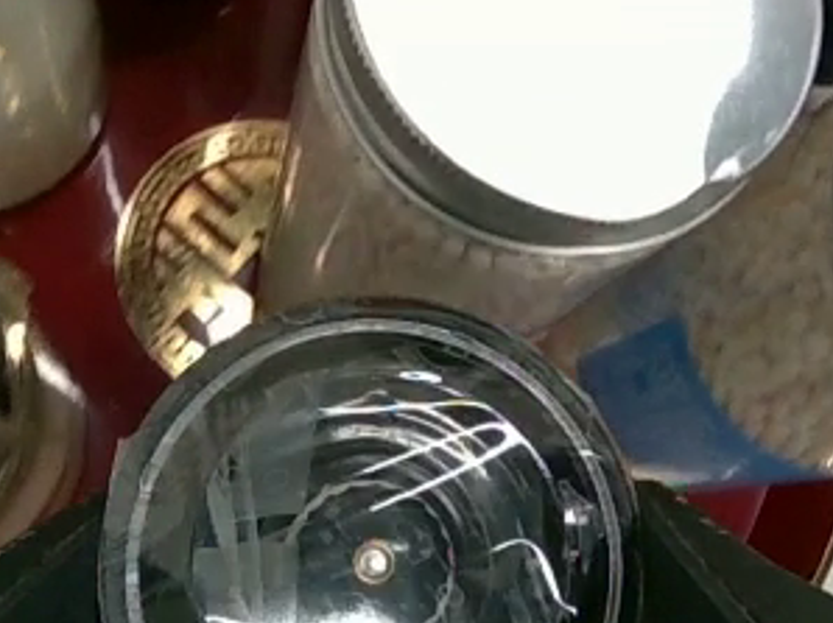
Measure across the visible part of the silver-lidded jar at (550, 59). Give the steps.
Real size ≈ 5.7 cm
Opposite edges: (313, 14), (796, 107)
Size in the image = √((796 − 313)² + (107 − 14)²) = 492 px
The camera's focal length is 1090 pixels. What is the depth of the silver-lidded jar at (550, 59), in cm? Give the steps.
Distance = focal length × real size / size in the image = 1090 × 5.7 / 492 = 12.6 cm
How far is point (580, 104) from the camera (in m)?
0.120
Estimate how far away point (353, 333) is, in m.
0.124
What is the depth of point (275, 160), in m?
0.266
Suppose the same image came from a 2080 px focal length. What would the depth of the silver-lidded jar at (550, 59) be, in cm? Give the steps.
Distance = focal length × real size / size in the image = 2080 × 5.7 / 492 = 24.1 cm
